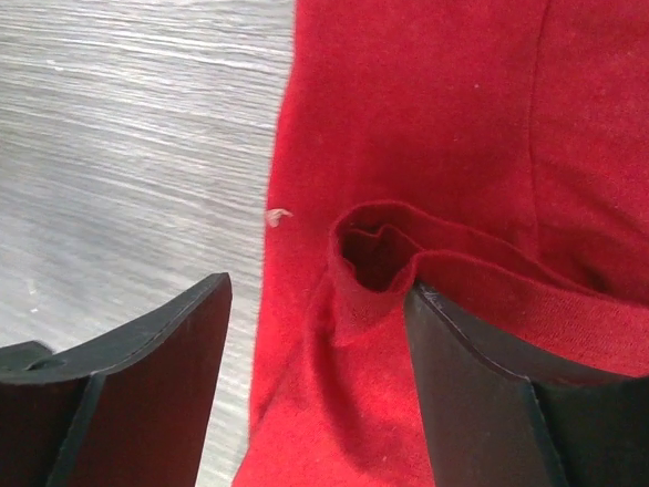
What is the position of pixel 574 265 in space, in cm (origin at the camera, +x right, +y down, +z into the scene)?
(8.0, 0.7, 13.9)

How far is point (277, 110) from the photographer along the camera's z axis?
17.9 cm

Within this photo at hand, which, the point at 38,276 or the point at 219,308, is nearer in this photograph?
the point at 219,308

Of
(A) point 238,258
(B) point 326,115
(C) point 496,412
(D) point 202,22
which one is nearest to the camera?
(C) point 496,412

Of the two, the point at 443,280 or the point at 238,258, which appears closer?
the point at 443,280

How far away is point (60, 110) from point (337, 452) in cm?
22.1

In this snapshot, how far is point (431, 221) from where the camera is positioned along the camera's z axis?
5.81 inches

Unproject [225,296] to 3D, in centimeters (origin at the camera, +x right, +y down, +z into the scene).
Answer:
(-3.2, 1.7, 14.1)

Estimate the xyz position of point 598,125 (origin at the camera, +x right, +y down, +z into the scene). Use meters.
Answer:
(0.081, -0.035, 0.126)

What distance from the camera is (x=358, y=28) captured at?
0.464ft

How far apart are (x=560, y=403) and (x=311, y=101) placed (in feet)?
0.414

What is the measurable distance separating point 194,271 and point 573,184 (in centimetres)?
17.1

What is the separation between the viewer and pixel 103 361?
0.074m

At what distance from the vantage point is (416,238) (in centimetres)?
15.1

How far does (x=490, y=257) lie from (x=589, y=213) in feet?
0.106

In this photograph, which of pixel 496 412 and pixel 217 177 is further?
pixel 217 177

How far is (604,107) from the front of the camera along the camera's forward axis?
0.408 feet

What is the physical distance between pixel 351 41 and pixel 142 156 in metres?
0.125

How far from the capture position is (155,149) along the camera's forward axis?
210 millimetres

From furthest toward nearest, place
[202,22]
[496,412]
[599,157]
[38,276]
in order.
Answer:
[38,276] → [202,22] → [599,157] → [496,412]

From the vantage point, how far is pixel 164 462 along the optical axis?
8.9 cm

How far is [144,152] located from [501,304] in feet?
0.577

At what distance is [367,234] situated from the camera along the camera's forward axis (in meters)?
0.153
